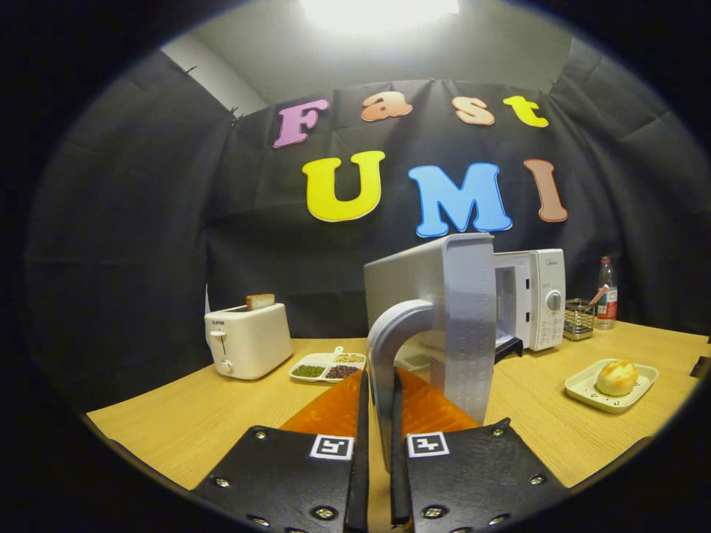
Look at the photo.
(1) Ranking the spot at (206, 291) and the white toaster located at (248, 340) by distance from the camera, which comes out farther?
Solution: The spot at (206, 291)
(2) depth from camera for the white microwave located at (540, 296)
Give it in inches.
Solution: Approx. 14.5 in
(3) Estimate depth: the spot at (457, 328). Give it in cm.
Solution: Approx. 10.5 cm
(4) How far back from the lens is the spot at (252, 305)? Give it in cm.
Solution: Approx. 50.1 cm
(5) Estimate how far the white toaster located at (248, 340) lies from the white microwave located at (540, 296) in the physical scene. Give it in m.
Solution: Approx. 0.587 m
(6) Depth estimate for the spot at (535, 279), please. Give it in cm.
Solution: Approx. 37.9 cm
